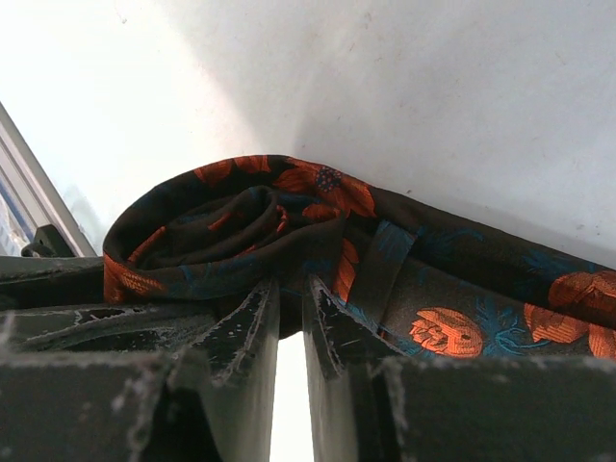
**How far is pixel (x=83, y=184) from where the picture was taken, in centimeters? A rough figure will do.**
27

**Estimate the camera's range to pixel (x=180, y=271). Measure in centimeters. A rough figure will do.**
11

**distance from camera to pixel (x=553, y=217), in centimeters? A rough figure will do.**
12

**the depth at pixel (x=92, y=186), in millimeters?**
260

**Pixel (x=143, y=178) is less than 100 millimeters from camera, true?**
No

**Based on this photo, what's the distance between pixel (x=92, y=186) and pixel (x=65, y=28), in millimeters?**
92

